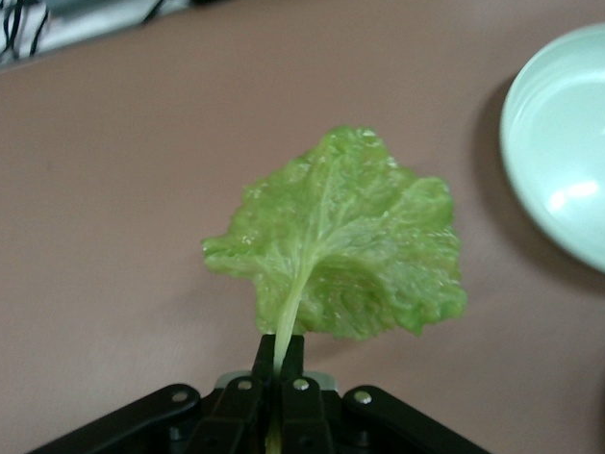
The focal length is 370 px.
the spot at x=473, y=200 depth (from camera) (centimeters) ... 28.1
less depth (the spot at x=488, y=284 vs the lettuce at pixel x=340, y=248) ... lettuce at pixel x=340, y=248
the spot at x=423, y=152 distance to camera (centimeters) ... 29.3
